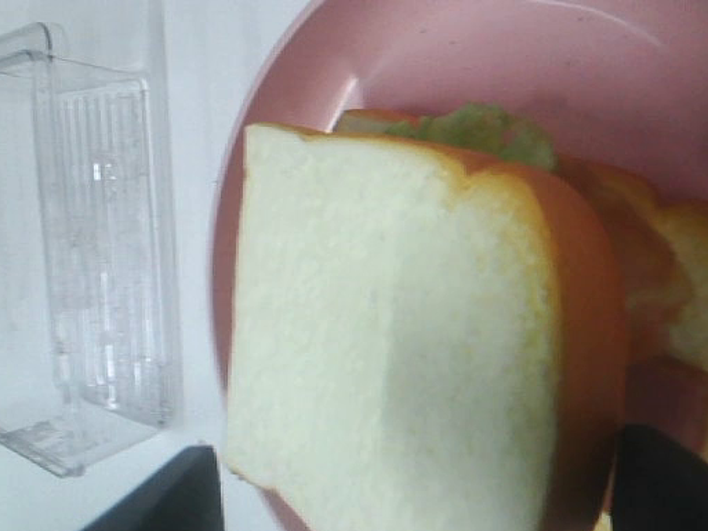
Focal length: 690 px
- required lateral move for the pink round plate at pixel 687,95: Right
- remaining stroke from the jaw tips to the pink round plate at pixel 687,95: 69 mm
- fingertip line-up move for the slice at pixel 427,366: Right: 3 mm; up: 27 mm
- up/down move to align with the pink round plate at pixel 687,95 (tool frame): Up: 60 mm
